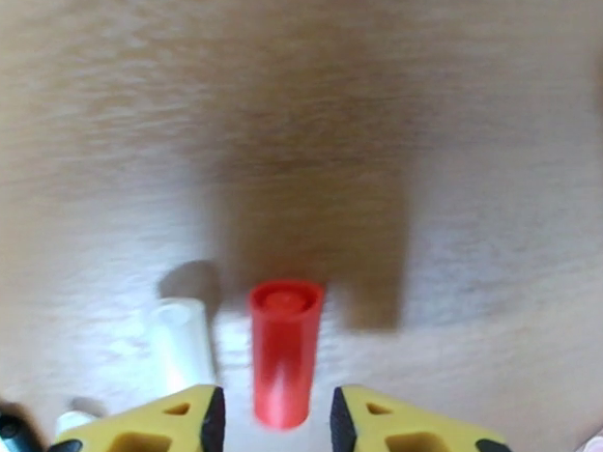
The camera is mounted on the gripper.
Query: Measuring x from the photo's centre, increasing to the right, is the white cap at x=176, y=327's horizontal error positive or negative?
Result: negative
Query: Would a person facing the camera need to reach to their left to get the white cap at x=176, y=327?
Result: no
